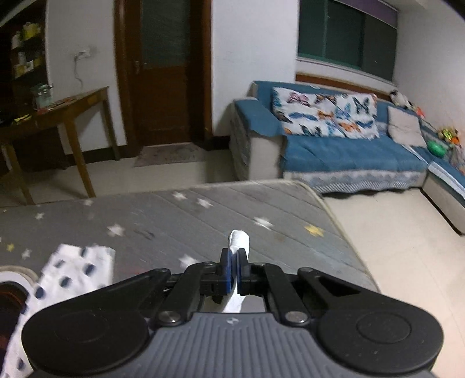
### delta depth the dark door at [163, 76] vs the garment at [70, 270], in cm?
by 152 cm

### delta depth pixel [358, 119] vs pixel [387, 267], in cm?
by 71 cm

### delta depth the wooden table at [58, 116] vs the mattress at [204, 221], in cm?
by 61 cm

### delta depth pixel [359, 216] vs pixel [110, 220], in cm?
by 100 cm

### Can you tell if pixel [155, 157] is more than 300 cm away from the camera? Return a boolean.
False

### Guess how far pixel [120, 128] is from the lens. (in cm)
It's about 181 cm away.

### distance camera pixel [171, 155]
(in cm)
Its depth is about 199 cm.

### Could you tell me how far apart the wooden table at [58, 116] and the mattress at [204, 221] really are, in cm?
Close to 134 cm.

